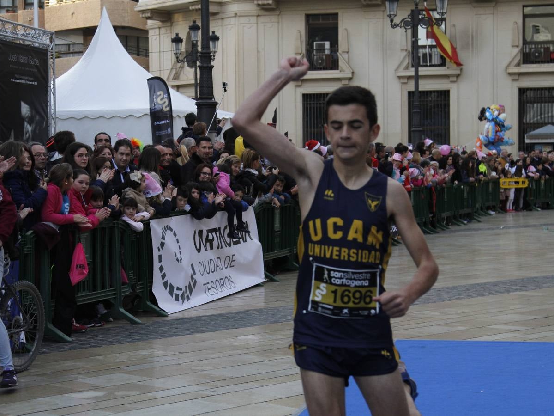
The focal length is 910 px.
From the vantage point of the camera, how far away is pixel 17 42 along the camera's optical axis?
14.4m

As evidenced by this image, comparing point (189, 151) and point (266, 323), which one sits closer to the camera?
point (266, 323)

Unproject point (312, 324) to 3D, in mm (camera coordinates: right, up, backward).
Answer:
(145, -471, -3703)

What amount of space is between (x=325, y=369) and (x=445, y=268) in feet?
34.8

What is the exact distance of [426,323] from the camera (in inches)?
363

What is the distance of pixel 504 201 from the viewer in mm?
28449

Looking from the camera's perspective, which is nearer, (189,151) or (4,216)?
(4,216)

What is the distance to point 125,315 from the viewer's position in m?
9.48

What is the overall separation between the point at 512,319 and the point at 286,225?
4.96m

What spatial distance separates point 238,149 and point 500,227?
9774 millimetres

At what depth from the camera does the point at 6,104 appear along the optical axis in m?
13.9

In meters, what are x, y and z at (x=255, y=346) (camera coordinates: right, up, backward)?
(-0.20, -1.25, -8.21)

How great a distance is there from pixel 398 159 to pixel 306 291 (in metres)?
15.6

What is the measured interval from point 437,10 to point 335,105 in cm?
2239

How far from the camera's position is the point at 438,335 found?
8557mm

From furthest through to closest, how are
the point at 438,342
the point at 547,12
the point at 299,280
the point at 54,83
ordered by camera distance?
the point at 547,12
the point at 54,83
the point at 438,342
the point at 299,280

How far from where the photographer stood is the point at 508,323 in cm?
914

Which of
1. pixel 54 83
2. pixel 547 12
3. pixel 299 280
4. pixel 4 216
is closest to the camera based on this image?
pixel 299 280

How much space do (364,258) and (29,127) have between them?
1155cm

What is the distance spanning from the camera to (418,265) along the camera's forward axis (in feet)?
12.5

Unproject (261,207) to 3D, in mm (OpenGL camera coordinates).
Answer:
(-216, 10, -12778)

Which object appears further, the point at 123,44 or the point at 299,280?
the point at 123,44

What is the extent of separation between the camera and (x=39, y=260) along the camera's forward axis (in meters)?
8.25
